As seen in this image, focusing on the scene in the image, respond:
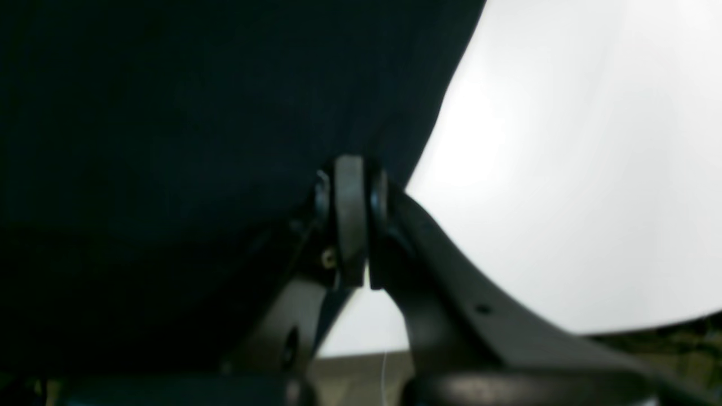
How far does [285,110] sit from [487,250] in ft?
0.432

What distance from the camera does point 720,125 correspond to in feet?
0.628

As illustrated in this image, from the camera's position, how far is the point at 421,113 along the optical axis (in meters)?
0.157

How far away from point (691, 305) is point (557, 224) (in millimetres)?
110

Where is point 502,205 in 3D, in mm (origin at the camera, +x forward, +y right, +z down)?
(173, 79, 1)

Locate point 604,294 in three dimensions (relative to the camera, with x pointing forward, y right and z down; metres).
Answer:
(0.188, 0.149, 0.056)

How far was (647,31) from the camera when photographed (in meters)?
0.180

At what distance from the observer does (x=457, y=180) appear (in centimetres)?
16.7

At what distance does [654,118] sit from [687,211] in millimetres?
64

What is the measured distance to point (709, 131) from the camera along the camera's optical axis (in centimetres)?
19.1

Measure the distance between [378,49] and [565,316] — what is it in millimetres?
186

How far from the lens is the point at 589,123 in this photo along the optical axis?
17.9 centimetres

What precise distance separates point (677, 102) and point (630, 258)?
3.96 inches

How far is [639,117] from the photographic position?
0.604 feet

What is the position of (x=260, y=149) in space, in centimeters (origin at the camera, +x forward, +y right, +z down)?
(15.3, -5.0, -2.7)

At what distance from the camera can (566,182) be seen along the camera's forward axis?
0.588 ft

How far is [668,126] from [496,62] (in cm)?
12.2

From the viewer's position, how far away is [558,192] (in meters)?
0.179
